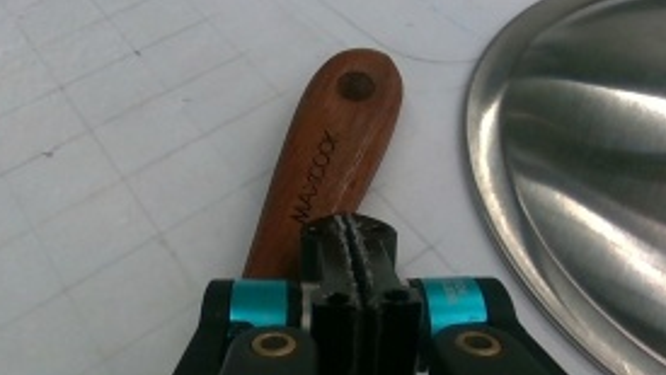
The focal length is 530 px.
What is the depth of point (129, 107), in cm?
14.1
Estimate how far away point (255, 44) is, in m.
0.15
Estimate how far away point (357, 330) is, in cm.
7.2
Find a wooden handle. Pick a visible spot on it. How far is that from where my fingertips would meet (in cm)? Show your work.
Where the fingertips would meet: pixel (329, 271), depth ≈ 11.2 cm
Wooden handle: pixel (347, 114), depth ≈ 10.7 cm
Ahead = object depth − fingertip depth = 10.7 − 11.2 = -0.5 cm
Right of the fingertips ≈ 0.3 cm
Down from the fingertips ≈ -3.2 cm
Total distance = √(ahead² + right² + down²) = √((-0.5)² + 0.3² + (-3.2)²) = 3.3 cm
